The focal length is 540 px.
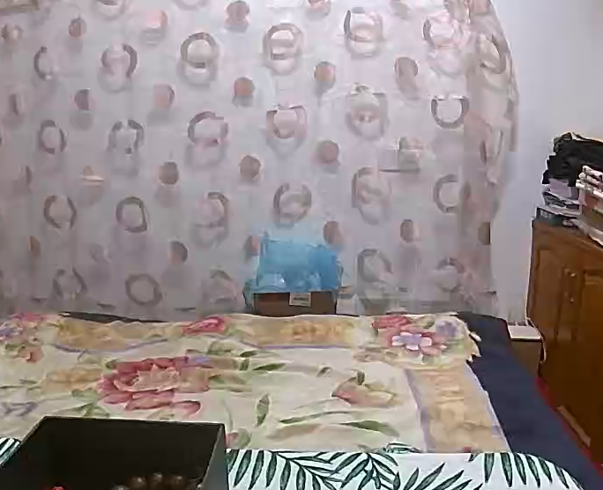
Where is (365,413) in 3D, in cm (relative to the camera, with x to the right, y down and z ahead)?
(12.9, 31.9, 101.4)

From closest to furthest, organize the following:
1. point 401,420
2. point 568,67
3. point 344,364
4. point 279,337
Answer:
point 401,420 → point 344,364 → point 279,337 → point 568,67

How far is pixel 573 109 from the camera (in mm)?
2046

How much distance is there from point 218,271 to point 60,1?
4.438 ft

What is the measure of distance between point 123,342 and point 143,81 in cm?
115.4

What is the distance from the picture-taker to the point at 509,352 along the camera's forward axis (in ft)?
4.300

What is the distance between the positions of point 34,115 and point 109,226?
1.939ft

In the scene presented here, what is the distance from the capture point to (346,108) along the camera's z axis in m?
2.098

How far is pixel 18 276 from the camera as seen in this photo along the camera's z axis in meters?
2.178

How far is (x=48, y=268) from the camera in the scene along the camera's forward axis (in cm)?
217.1

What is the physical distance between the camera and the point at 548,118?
207.1cm

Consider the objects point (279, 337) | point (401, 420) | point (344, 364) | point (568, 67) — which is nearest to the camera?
point (401, 420)

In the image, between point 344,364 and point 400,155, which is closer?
point 344,364

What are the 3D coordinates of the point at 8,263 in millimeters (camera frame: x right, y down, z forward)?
(-1278, 28, 2163)

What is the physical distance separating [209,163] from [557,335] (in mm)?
1489

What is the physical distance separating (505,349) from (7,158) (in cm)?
202.0

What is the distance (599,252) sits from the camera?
1613 millimetres

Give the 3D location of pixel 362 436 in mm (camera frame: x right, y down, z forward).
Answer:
(116, 333, 924)

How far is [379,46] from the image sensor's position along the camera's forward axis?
2.042m

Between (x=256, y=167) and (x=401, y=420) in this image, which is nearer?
(x=401, y=420)

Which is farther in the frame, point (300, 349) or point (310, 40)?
point (310, 40)

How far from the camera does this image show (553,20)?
1.992 meters

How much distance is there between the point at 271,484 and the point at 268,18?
1998 millimetres
